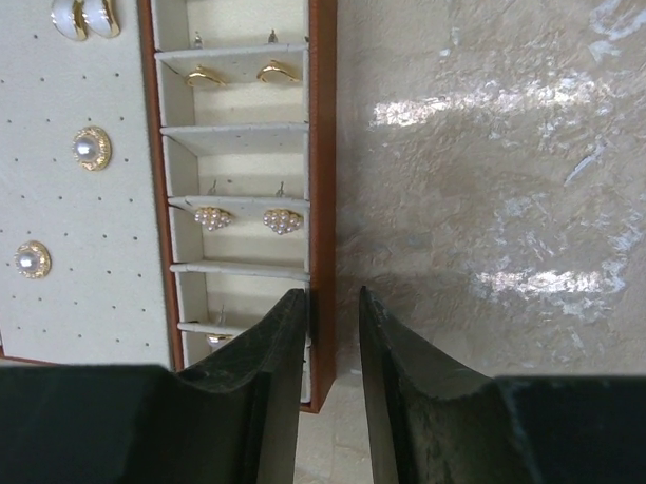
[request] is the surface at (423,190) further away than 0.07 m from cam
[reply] Yes
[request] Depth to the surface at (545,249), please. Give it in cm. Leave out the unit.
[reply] 14.0
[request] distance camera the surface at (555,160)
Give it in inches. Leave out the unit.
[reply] 5.3
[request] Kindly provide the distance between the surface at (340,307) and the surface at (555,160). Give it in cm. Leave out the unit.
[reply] 9.3
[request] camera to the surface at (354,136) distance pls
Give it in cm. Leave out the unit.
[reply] 15.0
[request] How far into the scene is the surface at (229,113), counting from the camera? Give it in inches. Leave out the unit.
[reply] 6.1
